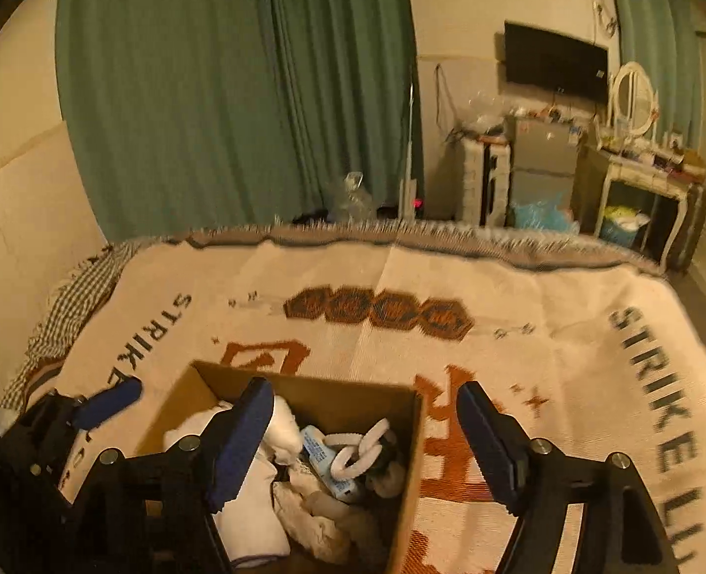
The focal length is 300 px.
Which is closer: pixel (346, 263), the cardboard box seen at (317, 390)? the cardboard box seen at (317, 390)
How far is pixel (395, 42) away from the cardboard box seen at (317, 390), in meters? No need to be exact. approx. 2.09m
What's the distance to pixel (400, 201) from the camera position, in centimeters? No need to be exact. approx. 199cm
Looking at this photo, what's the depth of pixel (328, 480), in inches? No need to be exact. approx. 8in
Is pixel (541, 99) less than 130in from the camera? yes
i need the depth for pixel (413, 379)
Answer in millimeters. approx. 322mm
